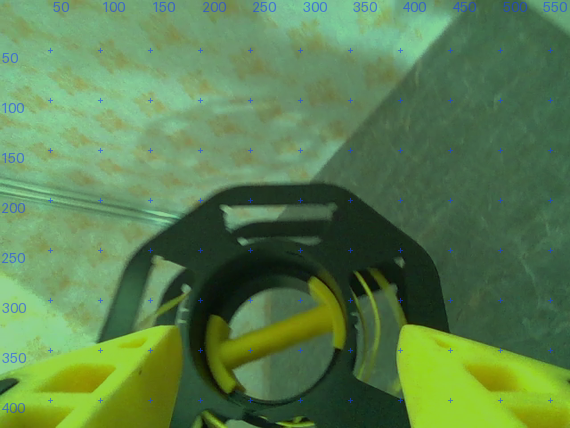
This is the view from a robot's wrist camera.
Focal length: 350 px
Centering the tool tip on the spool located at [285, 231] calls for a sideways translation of 0.4 cm to the left.
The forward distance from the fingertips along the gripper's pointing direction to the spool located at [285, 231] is 23.4 cm.
